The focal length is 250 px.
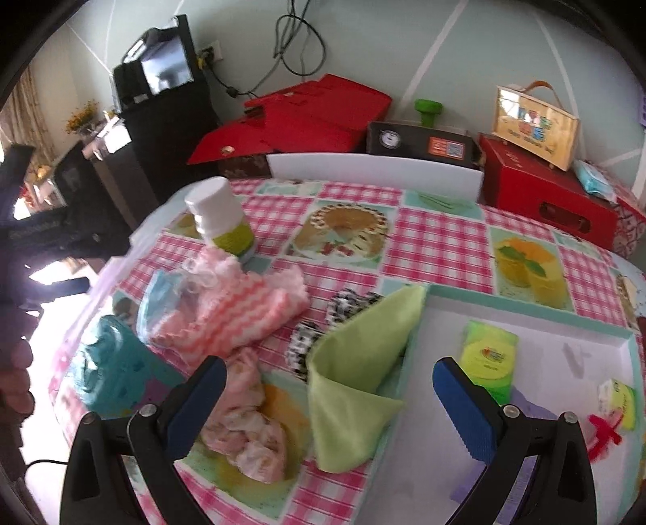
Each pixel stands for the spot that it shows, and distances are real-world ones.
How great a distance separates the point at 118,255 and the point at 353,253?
0.230 m

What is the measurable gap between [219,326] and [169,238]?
256 millimetres

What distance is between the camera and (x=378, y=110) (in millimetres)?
417

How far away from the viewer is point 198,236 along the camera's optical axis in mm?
343

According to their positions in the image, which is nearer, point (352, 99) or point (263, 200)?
point (263, 200)

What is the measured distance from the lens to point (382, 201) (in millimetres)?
329

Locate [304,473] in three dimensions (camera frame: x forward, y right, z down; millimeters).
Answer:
(140, -16, 135)

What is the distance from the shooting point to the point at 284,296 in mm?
217

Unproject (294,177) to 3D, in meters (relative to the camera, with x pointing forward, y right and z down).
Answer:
(0.463, -0.067, -0.216)

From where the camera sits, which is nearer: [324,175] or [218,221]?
[218,221]

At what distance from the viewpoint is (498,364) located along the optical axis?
0.472 ft

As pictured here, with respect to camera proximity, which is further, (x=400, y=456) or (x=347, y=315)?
(x=347, y=315)

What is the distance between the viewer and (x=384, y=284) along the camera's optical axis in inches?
9.51

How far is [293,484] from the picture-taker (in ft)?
0.444

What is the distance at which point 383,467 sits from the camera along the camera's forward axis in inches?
5.25

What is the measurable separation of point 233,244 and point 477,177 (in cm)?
37.5

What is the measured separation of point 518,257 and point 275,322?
0.286 m

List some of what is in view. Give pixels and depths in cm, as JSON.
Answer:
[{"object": "green packet", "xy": [489, 355], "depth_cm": 15.0}, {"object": "green cloth", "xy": [355, 364], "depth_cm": 15.8}, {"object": "black-and-white scrunchie", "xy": [347, 303], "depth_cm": 19.5}, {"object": "pink scrunchie", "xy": [250, 428], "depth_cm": 14.9}, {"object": "tablecloth", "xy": [444, 226], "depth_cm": 28.2}, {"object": "mask", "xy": [158, 299], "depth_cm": 21.7}]
